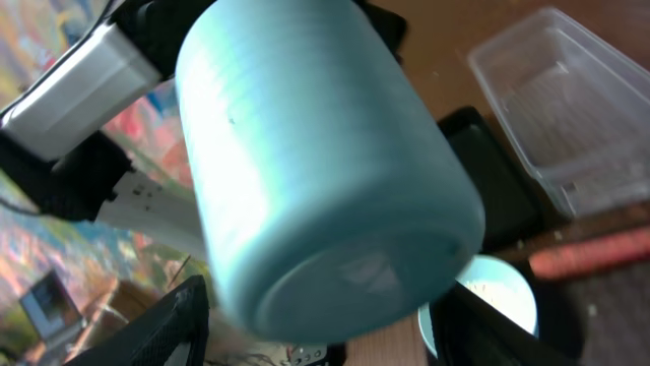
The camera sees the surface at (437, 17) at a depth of 794 millimetres.
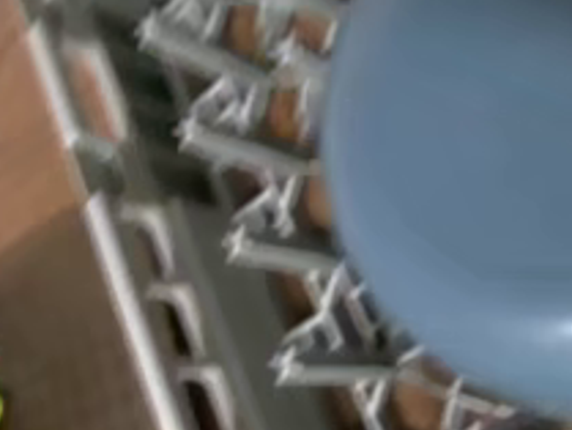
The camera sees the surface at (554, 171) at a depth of 253 millimetres.
